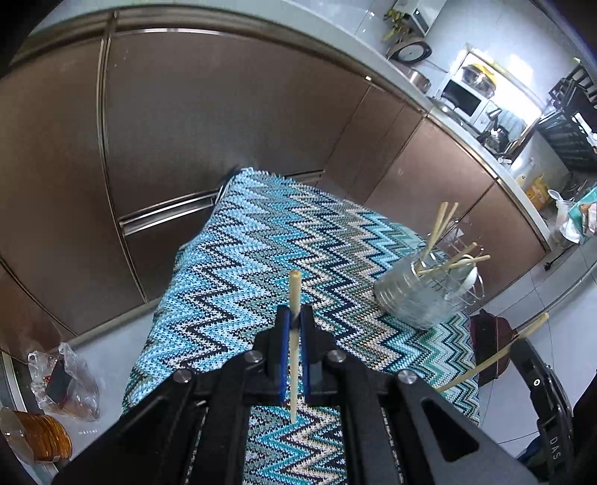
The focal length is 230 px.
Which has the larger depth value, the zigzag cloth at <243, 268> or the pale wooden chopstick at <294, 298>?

The zigzag cloth.

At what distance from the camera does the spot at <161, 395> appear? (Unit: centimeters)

Approximately 5.6 cm.

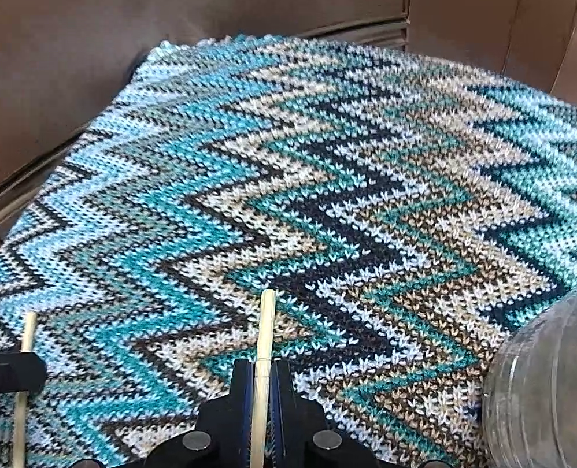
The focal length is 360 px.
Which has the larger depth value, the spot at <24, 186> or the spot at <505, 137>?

The spot at <24, 186>.

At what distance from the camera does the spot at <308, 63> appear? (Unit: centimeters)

Approximately 23.8 cm.

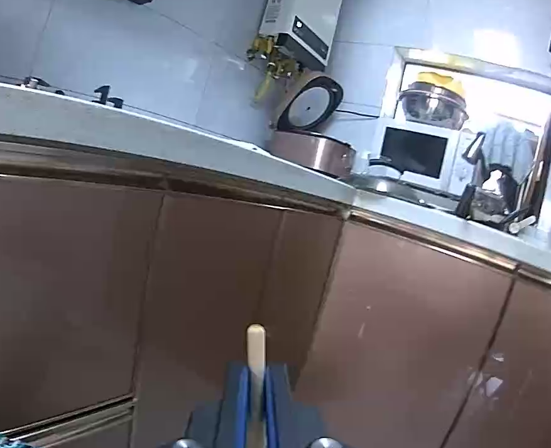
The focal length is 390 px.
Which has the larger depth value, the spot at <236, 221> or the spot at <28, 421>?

The spot at <236, 221>.

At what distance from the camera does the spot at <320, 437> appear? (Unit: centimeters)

Approximately 8.1 cm.

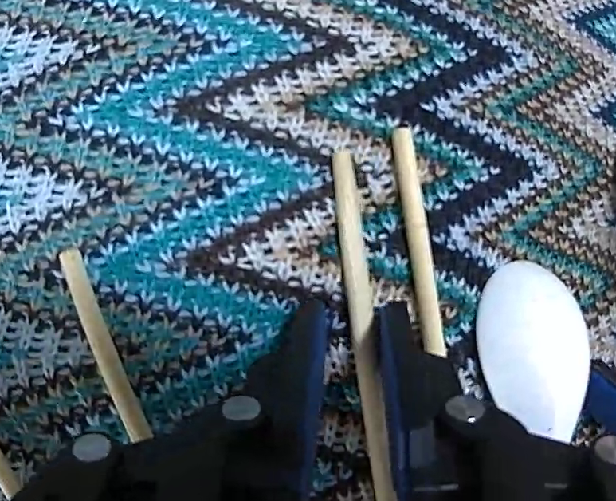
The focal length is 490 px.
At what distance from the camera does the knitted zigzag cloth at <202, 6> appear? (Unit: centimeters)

Approximately 12.4 cm.

